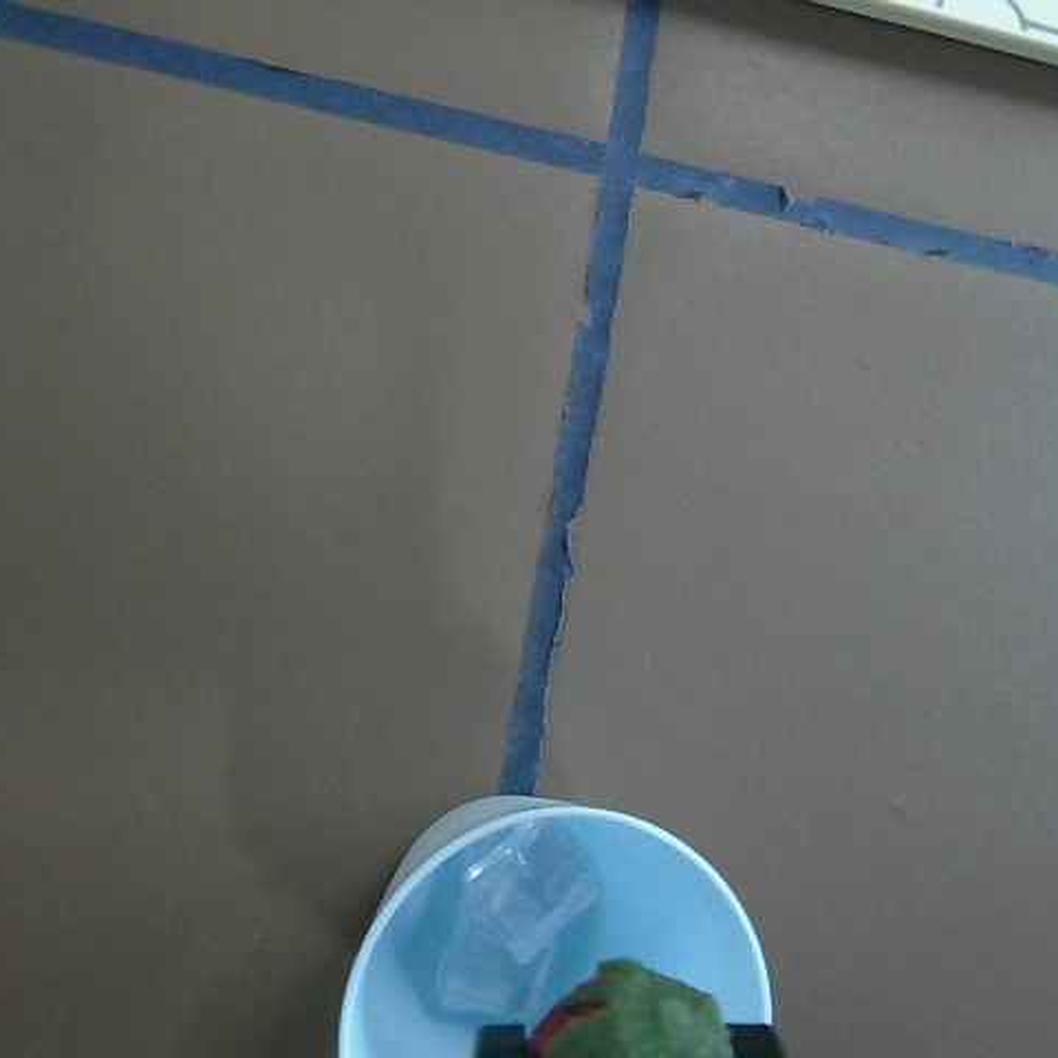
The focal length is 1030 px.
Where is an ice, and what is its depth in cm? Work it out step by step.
Position in the image: (525, 882)
Endpoints: (456, 904), (567, 932)
Apparent span = sqrt((567 - 456)^2 + (932 - 904)^2) = 114 px
Actual span: about 2.9 cm
Depth = focal length * actual span / apparent span = 1030 * 2.9 / 114 = 26.2 cm
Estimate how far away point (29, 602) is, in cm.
25.0
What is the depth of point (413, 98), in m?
0.28
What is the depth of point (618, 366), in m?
0.28
